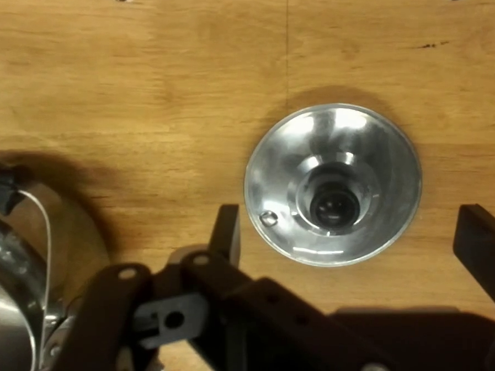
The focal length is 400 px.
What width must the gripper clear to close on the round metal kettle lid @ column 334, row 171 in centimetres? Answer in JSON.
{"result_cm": 10}
